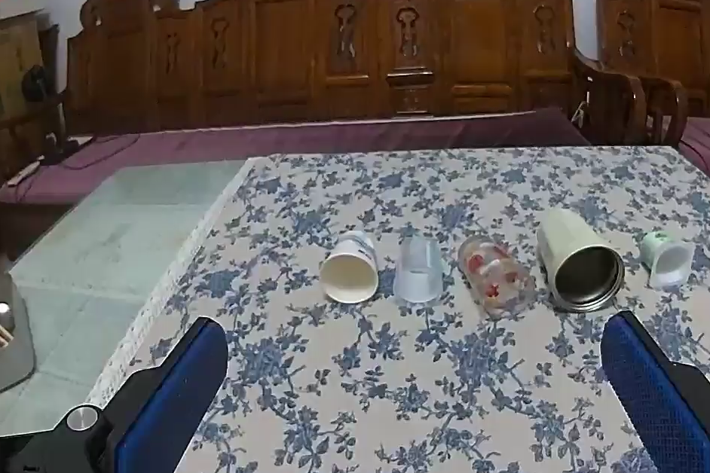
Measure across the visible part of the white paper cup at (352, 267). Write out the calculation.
True span ≈ 7.0 cm
Edge pixels: (320, 270), (377, 266)
Span in the image = √((377 − 320)² + (270 − 266)²) = 57 px
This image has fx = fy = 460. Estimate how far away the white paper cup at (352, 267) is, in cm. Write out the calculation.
Distance from the camera = focal length × true span / span in the image = 460 × 7.0 / 57 = 56.5 cm
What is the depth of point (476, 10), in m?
1.540
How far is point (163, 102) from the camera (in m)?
1.639
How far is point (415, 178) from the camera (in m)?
0.875
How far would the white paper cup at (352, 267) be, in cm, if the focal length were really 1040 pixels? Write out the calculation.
Distance from the camera = focal length × true span / span in the image = 1040 × 7.0 / 57 = 127.7 cm
